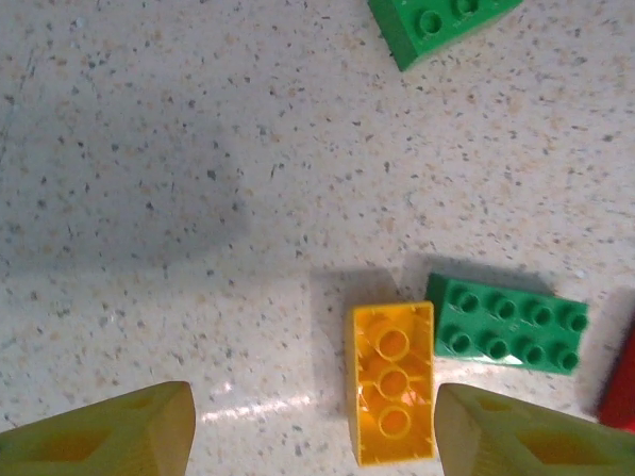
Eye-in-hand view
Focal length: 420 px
Comparing the green brick at (x=508, y=323) with the red brick at (x=630, y=371), which one lies closer to the fingertips of the gripper?
A) the green brick
B) the red brick
-> A)
Someone wants to drag the orange-yellow brick at (x=393, y=381) to the green brick at (x=508, y=323). Do they drag it right or left in the picture?
A) left
B) right
-> B)
Would the fingertips undershoot the orange-yellow brick at (x=393, y=381) if the gripper advanced 10 cm?
A) No
B) Yes
-> A)
